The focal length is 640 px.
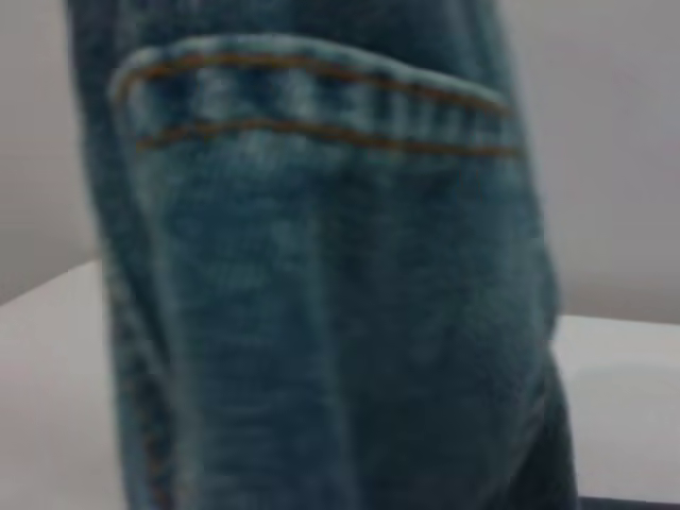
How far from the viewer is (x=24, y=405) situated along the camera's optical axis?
42.5cm

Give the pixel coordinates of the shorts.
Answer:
(318, 211)

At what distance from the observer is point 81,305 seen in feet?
1.90

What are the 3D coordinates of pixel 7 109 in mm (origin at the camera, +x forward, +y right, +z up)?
(521, -272, 118)

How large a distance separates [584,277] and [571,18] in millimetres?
145

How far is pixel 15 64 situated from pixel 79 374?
9.75 inches

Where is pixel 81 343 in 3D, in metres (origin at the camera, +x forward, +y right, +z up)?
(0.499, -0.205, -0.067)

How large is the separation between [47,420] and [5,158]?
255mm

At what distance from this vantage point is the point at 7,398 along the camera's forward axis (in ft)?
1.44

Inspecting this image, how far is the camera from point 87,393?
42.2 centimetres

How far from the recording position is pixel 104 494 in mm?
319

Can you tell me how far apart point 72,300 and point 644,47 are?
19.90 inches

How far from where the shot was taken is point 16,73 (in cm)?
50.5

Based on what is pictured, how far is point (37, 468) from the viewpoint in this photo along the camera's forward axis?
1.160 ft

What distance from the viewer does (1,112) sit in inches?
20.59
